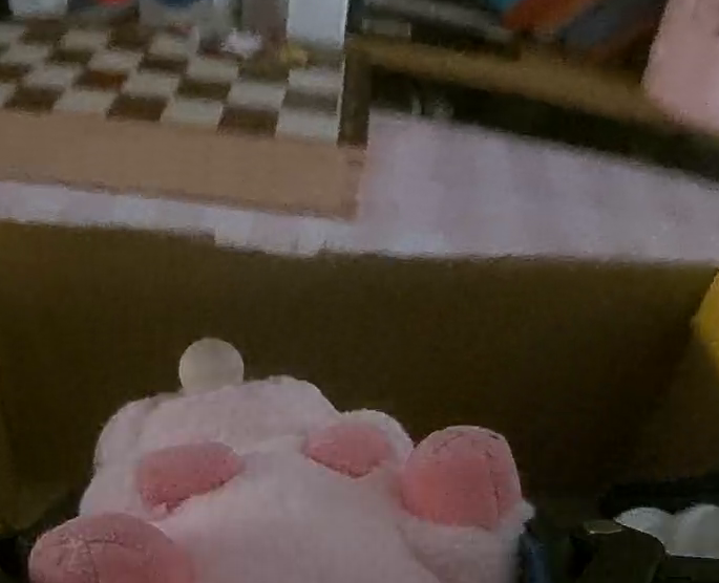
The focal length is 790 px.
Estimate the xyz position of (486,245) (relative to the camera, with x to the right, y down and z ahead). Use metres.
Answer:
(0.072, -0.026, 0.441)

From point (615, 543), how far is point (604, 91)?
52.1cm

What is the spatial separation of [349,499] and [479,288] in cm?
12.8

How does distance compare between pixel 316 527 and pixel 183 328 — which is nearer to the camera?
pixel 316 527

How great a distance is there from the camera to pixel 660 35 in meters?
0.537

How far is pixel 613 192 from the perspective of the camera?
1.699 feet

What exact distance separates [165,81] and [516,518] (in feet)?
1.274

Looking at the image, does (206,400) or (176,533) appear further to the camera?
(206,400)

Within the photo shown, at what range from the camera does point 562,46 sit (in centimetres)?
59.8

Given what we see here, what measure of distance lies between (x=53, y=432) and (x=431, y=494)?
186 millimetres

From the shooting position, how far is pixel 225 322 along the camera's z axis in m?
0.229

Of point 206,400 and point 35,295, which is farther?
point 35,295

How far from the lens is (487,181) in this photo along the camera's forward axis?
1.636ft

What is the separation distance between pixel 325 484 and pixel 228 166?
1.059 feet

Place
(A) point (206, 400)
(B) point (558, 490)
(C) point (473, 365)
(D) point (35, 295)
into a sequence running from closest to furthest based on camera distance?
(A) point (206, 400) < (D) point (35, 295) < (C) point (473, 365) < (B) point (558, 490)

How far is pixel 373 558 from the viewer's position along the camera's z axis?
0.105m

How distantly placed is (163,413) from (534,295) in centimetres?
13.4

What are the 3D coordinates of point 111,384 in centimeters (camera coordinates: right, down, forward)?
(-7.9, 3.0, 24.2)

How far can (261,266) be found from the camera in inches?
8.64

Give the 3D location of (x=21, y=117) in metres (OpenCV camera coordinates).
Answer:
(-0.185, -0.097, 0.397)

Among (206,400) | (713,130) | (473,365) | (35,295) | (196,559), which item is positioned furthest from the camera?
(713,130)

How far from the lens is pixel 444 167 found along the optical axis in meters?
0.504

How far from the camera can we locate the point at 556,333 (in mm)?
243
